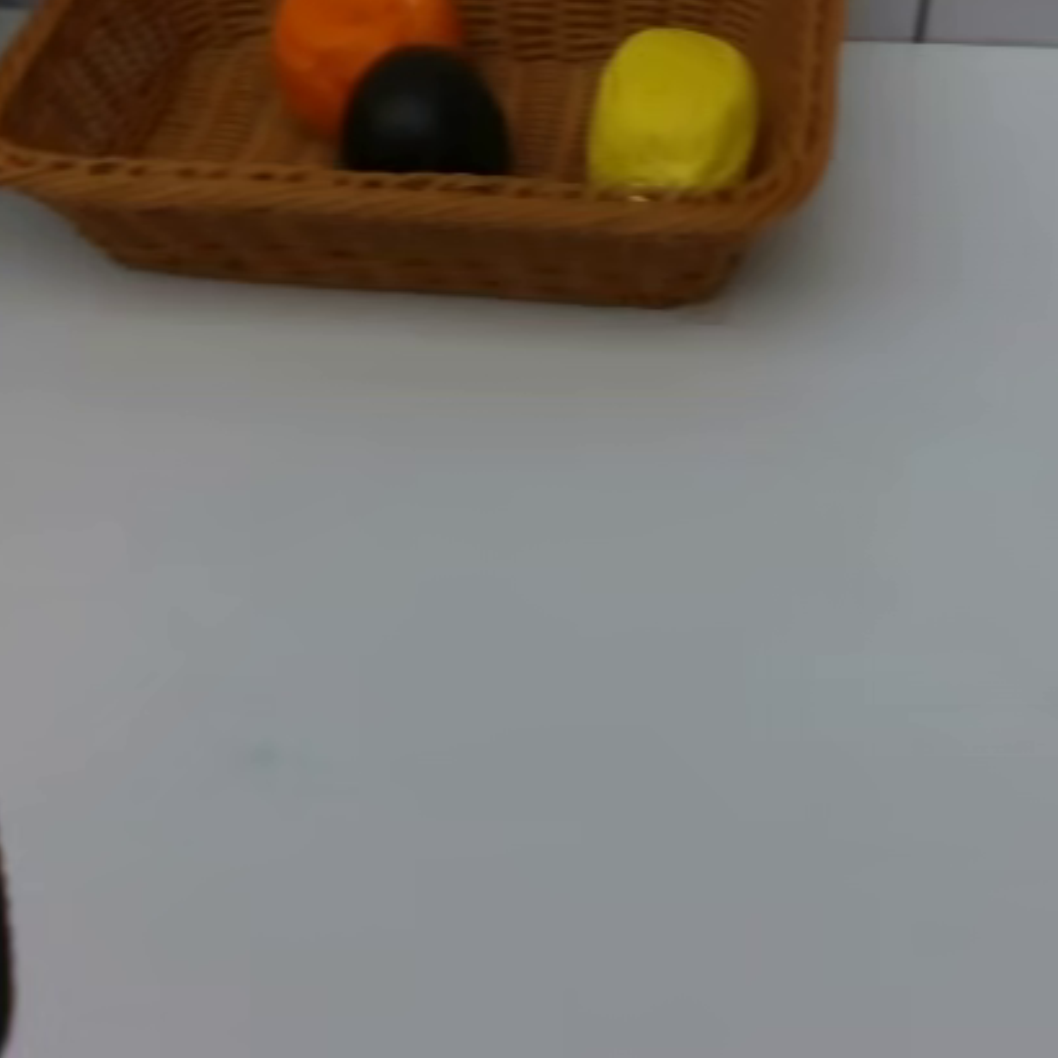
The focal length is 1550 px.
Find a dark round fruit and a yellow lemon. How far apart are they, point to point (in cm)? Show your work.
Dark round fruit: at (429, 107), depth ≈ 51.6 cm
Yellow lemon: at (672, 107), depth ≈ 51.2 cm
Gap across the image ≈ 8.0 cm
Depth gap = 51.6 − 51.2 = 0.4 cm
Straight-line distance = √(gap across the image² + depth gap²) = √(8.0² + 0.4²) = 8.0 cm
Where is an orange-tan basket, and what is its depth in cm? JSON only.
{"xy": [401, 246], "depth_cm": 52.4}
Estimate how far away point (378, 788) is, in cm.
42.5
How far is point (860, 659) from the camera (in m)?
0.447
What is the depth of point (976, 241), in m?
0.572
